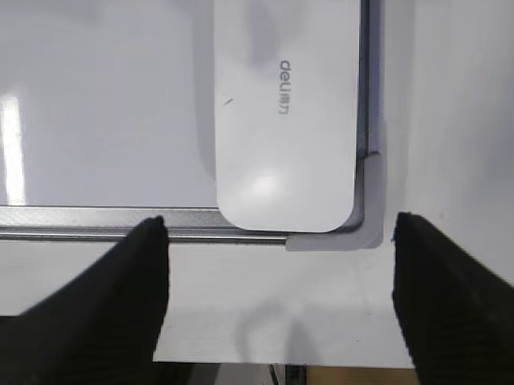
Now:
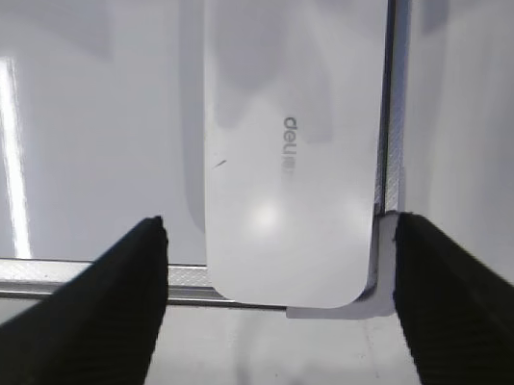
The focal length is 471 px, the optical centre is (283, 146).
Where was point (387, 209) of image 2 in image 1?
[370, 150]
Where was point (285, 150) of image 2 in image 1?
[281, 88]
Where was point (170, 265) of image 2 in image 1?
[184, 209]
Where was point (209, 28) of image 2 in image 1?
out of view
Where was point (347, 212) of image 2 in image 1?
[334, 142]
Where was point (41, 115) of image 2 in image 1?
[77, 80]
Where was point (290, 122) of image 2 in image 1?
[285, 65]
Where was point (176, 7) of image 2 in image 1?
out of view
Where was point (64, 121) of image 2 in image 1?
[96, 85]
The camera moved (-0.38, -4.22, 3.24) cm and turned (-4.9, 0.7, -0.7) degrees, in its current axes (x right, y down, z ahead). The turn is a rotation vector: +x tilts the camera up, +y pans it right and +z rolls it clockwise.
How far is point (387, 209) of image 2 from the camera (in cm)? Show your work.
In image 1: (370, 150)
Lens distortion: small
Corrected for the turn = (370, 150) rotated by (4.9, -0.7, 0.7) degrees = (364, 111)
Shift in y = 111 − 209 = -98 px
Pixels from centre = 111 − 146 = -35 px
Depth = (focal length × move down − pixels from centre × move ahead) / shift = (471 × (-4.22) − (-35) × 3.24) / (-98) = (-1987.62 − (-113.4)) / (-98) = -1874.22 / (-98) = 19.1 cm
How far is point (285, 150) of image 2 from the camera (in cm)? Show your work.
In image 1: (281, 88)
Lens distortion: small
Corrected for the turn = (281, 88) rotated by (4.9, -0.7, 0.7) degrees = (276, 47)
Shift in y = 47 − 150 = -103 px
Pixels from centre = 47 − 146 = -99 px
Depth = (focal length × move down − pixels from centre × move ahead) / shift = (471 × (-4.22) − (-99) × 3.24) / (-103) = (-1987.62 − (-320.76)) / (-103) = -1666.86 / (-103) = 16.2 cm
